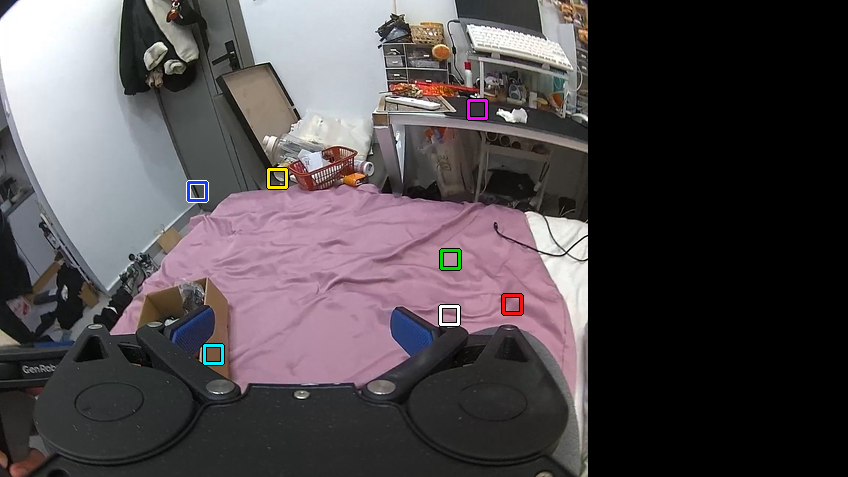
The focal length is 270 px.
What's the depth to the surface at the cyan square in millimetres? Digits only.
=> 378
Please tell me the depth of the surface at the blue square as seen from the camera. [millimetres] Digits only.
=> 1829
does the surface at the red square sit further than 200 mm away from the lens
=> Yep.
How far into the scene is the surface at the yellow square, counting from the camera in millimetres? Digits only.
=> 1008
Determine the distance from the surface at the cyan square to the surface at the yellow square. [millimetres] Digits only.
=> 753
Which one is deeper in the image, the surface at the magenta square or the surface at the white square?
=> surface at the magenta square
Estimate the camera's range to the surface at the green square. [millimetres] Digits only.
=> 489
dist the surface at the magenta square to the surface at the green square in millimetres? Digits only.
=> 420
